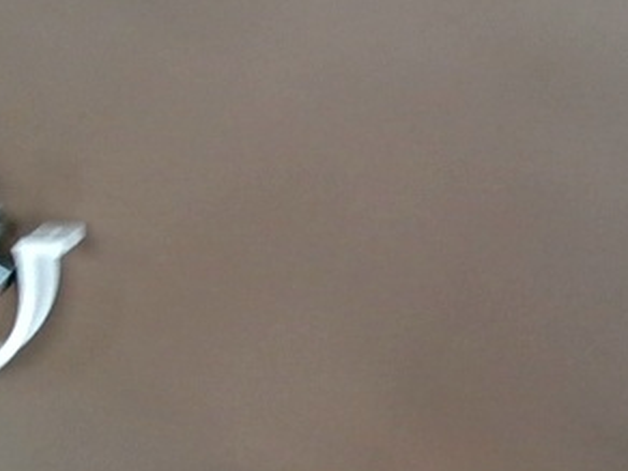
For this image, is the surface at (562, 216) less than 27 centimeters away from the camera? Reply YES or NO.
NO
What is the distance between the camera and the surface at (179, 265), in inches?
~18 inches
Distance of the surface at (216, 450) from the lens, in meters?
~0.49 meters
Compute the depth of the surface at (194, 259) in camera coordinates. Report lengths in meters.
~0.44 meters
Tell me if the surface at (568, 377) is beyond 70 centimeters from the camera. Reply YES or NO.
NO
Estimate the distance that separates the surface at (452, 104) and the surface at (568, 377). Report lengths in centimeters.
~16 centimeters
